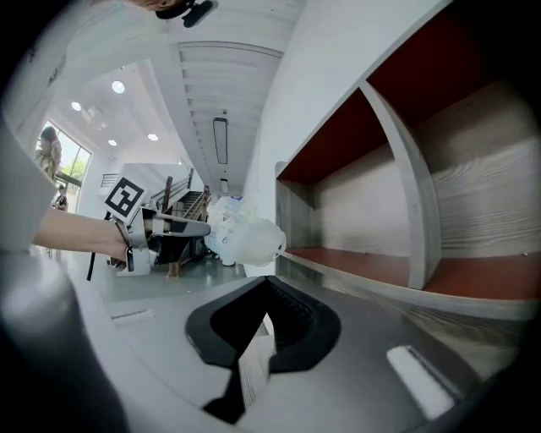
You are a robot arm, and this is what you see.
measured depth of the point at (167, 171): 142.3 in
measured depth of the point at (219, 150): 79.6 in
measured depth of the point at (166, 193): 138.7 in
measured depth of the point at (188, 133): 69.9 in
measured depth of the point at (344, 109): 5.1 in
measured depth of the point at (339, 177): 11.7 in
